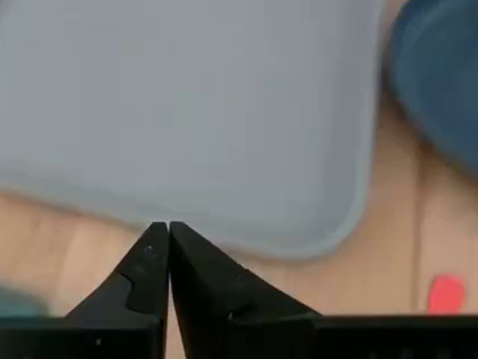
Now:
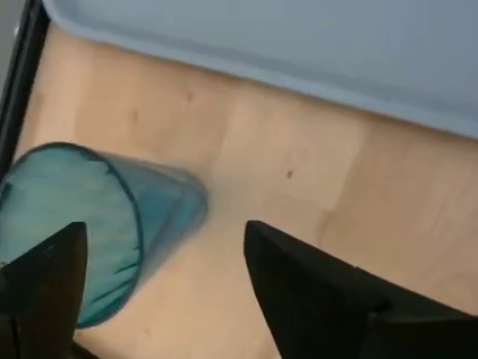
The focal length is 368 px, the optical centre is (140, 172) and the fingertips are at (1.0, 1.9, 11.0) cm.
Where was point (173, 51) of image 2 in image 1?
[22, 188]
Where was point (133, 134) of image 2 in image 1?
out of view
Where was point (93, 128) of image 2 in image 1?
out of view
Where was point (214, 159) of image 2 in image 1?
[58, 278]
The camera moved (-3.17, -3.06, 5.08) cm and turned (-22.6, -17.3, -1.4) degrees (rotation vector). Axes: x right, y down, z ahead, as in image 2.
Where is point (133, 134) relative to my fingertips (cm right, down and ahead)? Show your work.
In image 1: out of view, so can't triangulate
Depth by eye ≈ 34.0 cm
Right of the camera = (x - centre x) * depth / focal length = (133 - 140) * 34.0 / 368 = -0.6 cm
Down from the camera = (y - centre y) * depth / focal length = (134 - 172) * 34.0 / 368 = -3.5 cm
From the fingertips = (right, down, depth) - fingertips = (-0.6, -3.5, 34.0) - (1.0, 1.9, 11.0) = (-1.6, -5.4, 23.0) cm
Is that point where the fingertips would close? no
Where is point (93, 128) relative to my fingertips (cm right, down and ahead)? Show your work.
In image 1: out of view, so can't triangulate
Depth by eye ≈ 36.0 cm
Right of the camera = (x - centre x) * depth / focal length = (93 - 140) * 36.0 / 368 = -4.6 cm
Down from the camera = (y - centre y) * depth / focal length = (128 - 172) * 36.0 / 368 = -4.3 cm
From the fingertips = (right, down, depth) - fingertips = (-4.6, -4.3, 36.0) - (1.0, 1.9, 11.0) = (-5.6, -6.2, 25.0) cm
Is that point where the fingertips would close? no
